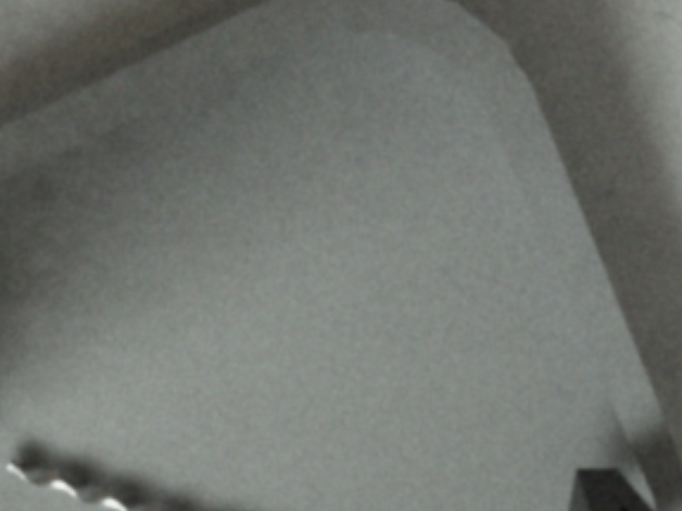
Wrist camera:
line length the spot at pixel (288, 188) to the tray at (200, 367)	3 centimeters.
the tray at (200, 367) z distance from camera	13 centimeters.
the spot at pixel (229, 350) depth from viewpoint	13 centimeters.
the spot at pixel (288, 188) camera distance	11 centimeters.
closer to camera (the spot at pixel (134, 29) vs the spot at pixel (607, 419))	The spot at pixel (134, 29).
straight-line distance the spot at pixel (234, 407) to the spot at pixel (607, 419)	5 centimeters.
the spot at pixel (630, 55) to the spot at pixel (212, 300) dist	6 centimeters.
the spot at pixel (234, 407) depth estimate	13 centimeters.
